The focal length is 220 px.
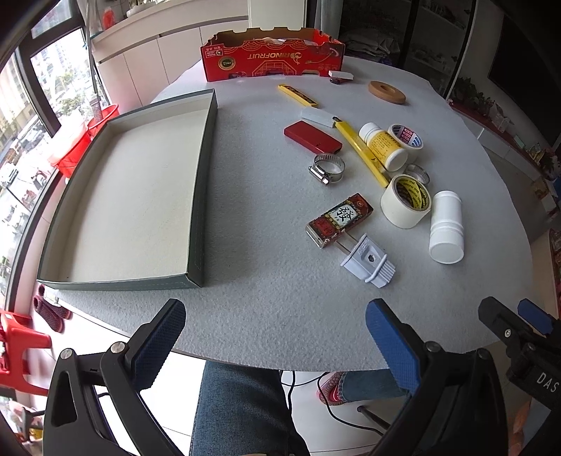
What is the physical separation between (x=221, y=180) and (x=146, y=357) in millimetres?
187

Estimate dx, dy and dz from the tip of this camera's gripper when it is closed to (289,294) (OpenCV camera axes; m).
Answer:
(0.011, 0.008, 0.033)

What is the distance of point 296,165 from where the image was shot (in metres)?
0.226

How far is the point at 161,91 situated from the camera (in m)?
1.052

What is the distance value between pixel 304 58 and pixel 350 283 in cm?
43.4

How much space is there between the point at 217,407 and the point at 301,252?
21.7cm

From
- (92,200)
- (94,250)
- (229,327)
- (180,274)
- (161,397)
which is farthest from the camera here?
(161,397)

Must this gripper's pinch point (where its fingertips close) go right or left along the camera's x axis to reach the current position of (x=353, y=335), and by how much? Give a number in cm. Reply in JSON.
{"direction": "right", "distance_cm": 6.0}

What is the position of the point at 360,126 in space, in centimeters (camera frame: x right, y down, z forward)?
(12.6, -16.6, 26.8)

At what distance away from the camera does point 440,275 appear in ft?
0.548

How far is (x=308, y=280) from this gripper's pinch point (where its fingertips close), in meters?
0.047

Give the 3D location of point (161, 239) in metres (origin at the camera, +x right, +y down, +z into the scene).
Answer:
(-0.107, 0.000, 0.181)

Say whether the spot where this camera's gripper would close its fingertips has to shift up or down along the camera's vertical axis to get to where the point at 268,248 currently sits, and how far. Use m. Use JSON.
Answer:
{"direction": "up", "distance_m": 0.027}

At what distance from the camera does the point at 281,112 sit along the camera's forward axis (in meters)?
0.279

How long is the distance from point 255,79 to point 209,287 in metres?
0.409

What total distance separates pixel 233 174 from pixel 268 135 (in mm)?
79

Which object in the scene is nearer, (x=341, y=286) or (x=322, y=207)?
(x=341, y=286)

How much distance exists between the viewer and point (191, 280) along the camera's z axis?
14.2 cm

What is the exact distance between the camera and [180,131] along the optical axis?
0.842 ft

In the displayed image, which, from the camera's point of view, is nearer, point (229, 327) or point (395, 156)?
point (229, 327)

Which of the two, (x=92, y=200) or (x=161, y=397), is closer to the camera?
(x=92, y=200)

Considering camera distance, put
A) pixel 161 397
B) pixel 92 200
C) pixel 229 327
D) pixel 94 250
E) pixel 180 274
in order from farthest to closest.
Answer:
1. pixel 161 397
2. pixel 92 200
3. pixel 94 250
4. pixel 229 327
5. pixel 180 274

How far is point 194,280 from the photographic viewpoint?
0.483 feet

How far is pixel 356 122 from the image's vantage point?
0.896 ft

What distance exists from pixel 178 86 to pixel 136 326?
0.475 meters

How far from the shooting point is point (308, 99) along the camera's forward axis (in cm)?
28.8

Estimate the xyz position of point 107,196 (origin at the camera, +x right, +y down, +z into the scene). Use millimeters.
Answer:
(-208, -53, 204)
